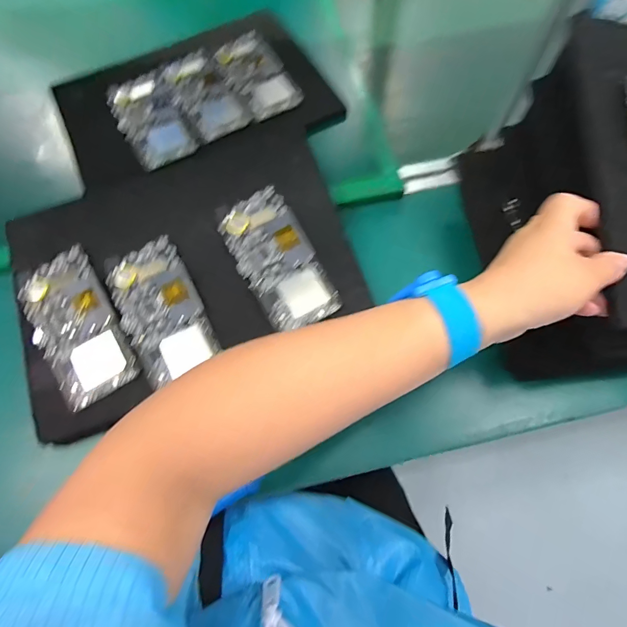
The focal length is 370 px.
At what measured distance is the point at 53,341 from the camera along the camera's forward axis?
0.370 m

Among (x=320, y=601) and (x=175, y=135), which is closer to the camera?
(x=320, y=601)

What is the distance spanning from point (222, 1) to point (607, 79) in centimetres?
59.7

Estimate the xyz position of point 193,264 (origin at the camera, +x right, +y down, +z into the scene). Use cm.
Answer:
(-12.3, -5.1, 38.1)

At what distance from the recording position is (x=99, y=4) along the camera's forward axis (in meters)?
0.648

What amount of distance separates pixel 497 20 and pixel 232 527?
0.912 meters

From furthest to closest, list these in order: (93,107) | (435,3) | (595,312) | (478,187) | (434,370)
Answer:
1. (435,3)
2. (93,107)
3. (478,187)
4. (595,312)
5. (434,370)

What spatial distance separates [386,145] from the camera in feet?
1.557

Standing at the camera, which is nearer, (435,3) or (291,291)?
(291,291)

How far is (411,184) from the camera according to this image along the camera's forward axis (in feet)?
1.489

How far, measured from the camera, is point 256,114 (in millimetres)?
478

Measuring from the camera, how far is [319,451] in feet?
1.252

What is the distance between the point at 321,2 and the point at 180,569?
77.2 cm

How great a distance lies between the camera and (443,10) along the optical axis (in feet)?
2.201

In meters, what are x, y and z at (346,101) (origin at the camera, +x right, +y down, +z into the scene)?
(0.045, -0.287, 0.503)

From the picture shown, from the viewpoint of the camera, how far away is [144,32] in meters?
0.648

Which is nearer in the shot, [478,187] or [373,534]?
[373,534]

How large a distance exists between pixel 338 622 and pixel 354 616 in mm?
11

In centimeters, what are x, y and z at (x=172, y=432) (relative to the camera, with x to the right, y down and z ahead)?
(-7.3, 6.2, 19.3)

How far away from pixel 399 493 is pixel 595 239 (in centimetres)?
40.4

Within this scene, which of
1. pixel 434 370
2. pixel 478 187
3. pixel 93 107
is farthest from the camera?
pixel 93 107

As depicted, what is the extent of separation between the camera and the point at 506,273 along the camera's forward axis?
0.243 metres

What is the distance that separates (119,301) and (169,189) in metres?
0.144
